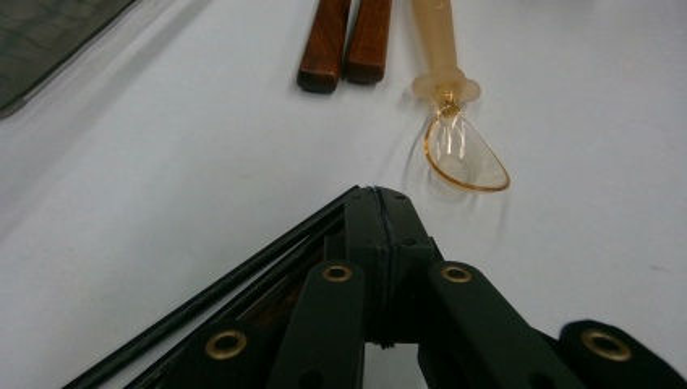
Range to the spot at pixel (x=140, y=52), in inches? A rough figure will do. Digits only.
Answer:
6
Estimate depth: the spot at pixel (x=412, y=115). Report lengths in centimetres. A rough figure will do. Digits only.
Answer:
14
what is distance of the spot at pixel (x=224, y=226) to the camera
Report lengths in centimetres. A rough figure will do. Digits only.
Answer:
12
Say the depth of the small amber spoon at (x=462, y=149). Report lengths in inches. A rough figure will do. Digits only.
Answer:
5
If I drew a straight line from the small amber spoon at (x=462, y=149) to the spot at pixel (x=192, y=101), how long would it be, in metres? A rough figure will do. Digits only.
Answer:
0.11
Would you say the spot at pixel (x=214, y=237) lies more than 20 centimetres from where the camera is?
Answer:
No.
